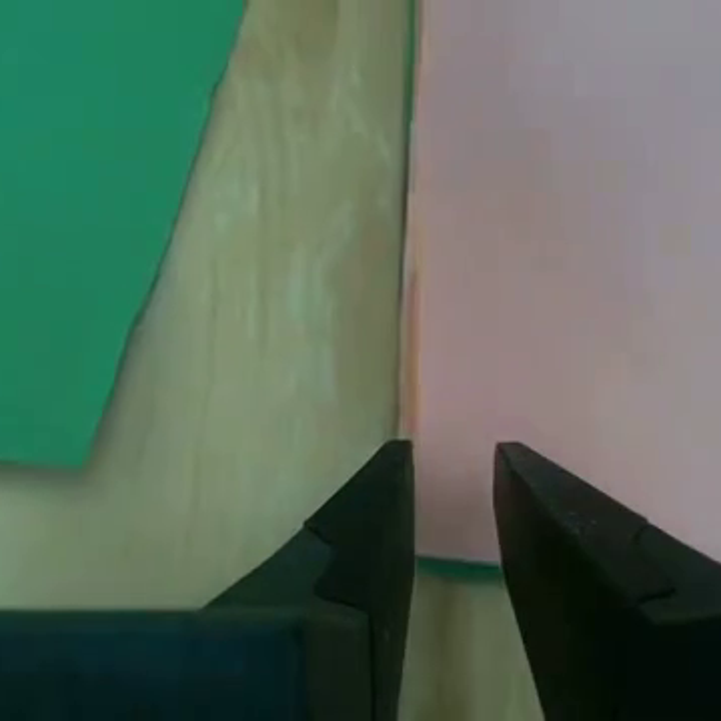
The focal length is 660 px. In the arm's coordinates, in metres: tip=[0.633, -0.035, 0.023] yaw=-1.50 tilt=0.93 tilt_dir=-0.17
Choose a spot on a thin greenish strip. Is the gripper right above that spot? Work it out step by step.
Thin greenish strip: pixel (451, 571)
Where the gripper would land: (427, 508)
Gap right in the image ≈ 0.005 m
Gap up in the image ≈ -0.011 m
Image right, in the arm's axes = (cos(yaw), sin(yaw)) = (cos(-1.50), sin(-1.50)) = (0.071, -0.997)
Image up, in the arm's axes = (-sin(yaw), cos(yaw)) = (0.997, 0.071)
Move = gap right · image right + gap up · image up = 0.005 · (0.071, -0.997) + (-0.011) · (0.997, 0.071) = (-0.011, -0.006) m
Target = tip + move = (0.633, -0.035) + (-0.011, -0.006) = (0.622, -0.041) m
Distance to move = √((-0.011)² + (-0.006)²) = 0.013 m
Lined up (within 0.02 m)? 0.013 < 0.02, so yes
